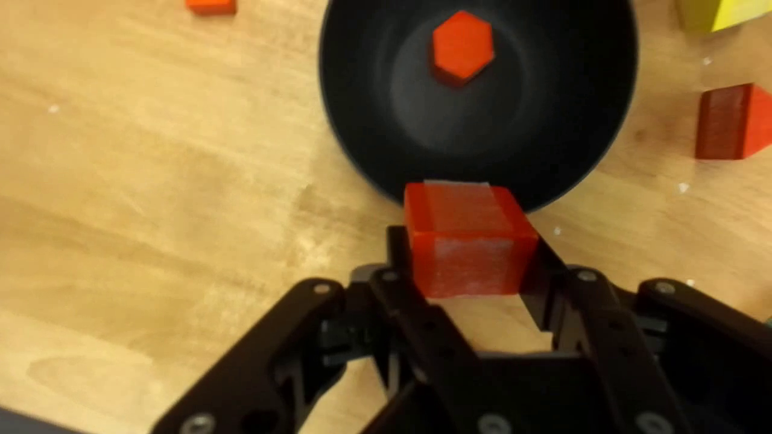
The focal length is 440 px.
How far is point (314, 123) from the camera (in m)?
0.306
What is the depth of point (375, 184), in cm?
24.4
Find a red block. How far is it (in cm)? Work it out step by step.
Location: (471, 240)
Opposite edges: (409, 241), (538, 235)
Apparent span = sqrt((538 - 409)^2 + (241 - 235)^2) = 129 px
Real span ≈ 4.4 cm
Depth = focal length * real span / apparent span = 440 * 4.4 / 129 = 15.0 cm
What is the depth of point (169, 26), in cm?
29.9
